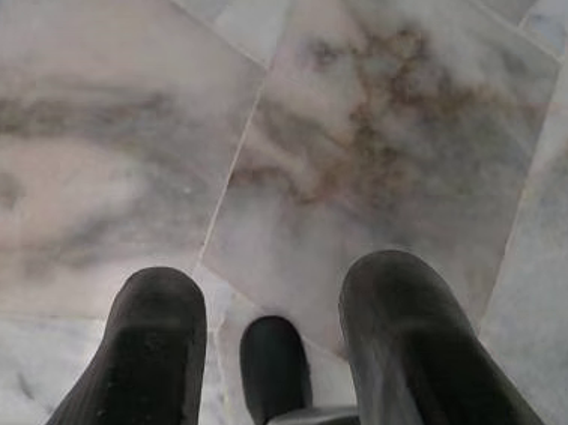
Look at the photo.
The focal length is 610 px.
- please estimate depth for the spot at (272, 355)
- The depth is 626 millimeters.
- Looking at this photo, what's the depth of the spot at (549, 400)?
- I'd say 679 millimeters.
- Checking: how far is the spot at (438, 125) from my camera right now?
- The depth is 715 millimeters.
- What is the Euclidean distance between the spot at (18, 21) and the spot at (549, 400)?
- I get 728 millimeters.
- What's the distance between the spot at (272, 355) and the spot at (392, 113)?
- I get 303 millimeters.
- Range to the spot at (236, 242)?
- Approximately 670 millimeters.
